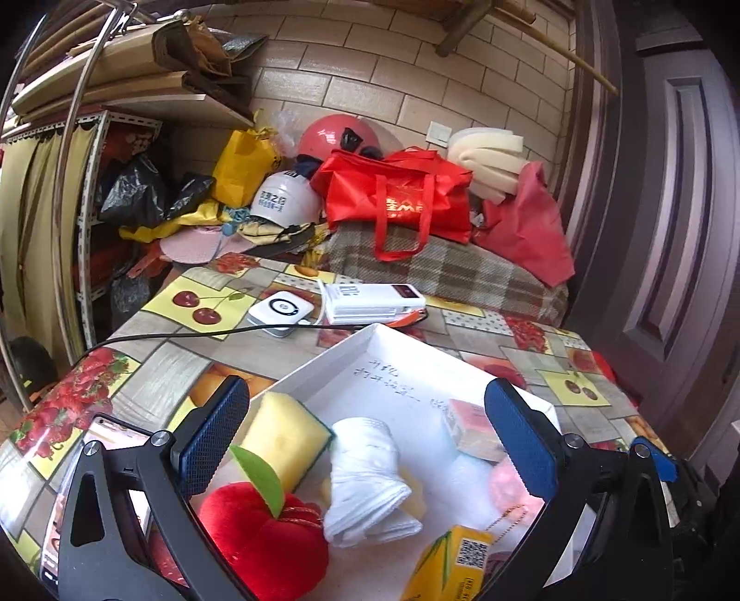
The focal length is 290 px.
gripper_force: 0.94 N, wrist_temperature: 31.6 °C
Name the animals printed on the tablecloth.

The tablecloth is printed with fruit such as cherries and strawberries, rather than animals.

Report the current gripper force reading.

The gripper force reads 0.94 N.

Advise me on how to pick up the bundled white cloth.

Pinch it gently around the middle.

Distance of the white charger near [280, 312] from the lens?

Roughly 35.4 centimeters

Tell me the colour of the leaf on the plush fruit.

The leaf is green.

